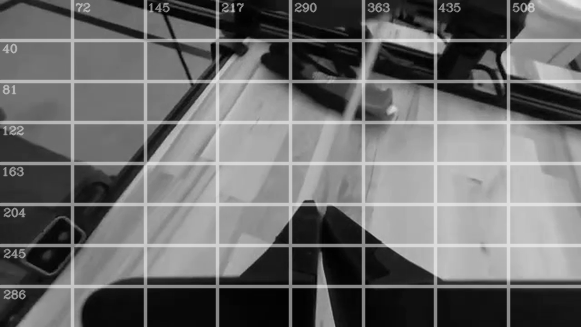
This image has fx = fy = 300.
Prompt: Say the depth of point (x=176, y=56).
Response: 1.662 m.

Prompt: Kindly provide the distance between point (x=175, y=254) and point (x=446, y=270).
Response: 0.280 m.

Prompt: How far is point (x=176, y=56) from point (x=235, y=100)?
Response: 1.459 m.

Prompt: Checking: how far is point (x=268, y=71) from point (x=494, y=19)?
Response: 0.320 m.

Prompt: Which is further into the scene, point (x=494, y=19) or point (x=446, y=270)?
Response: Point (x=494, y=19).

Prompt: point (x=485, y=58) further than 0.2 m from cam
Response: Yes.

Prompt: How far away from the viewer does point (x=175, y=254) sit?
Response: 0.290 m.

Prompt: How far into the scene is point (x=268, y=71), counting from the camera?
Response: 0.471 m.

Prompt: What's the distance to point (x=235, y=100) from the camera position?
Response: 0.426 m.

